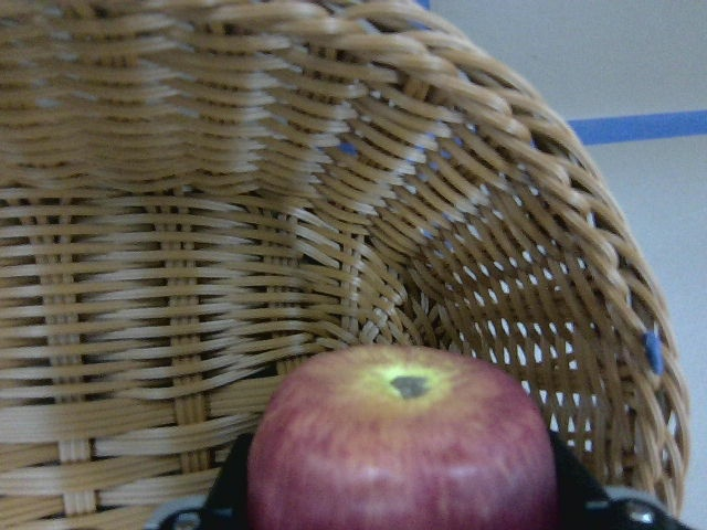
- Am I supposed to move up or down in my camera frame to point at the red apple at <404, 441>? Answer in JSON.
- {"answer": "up"}
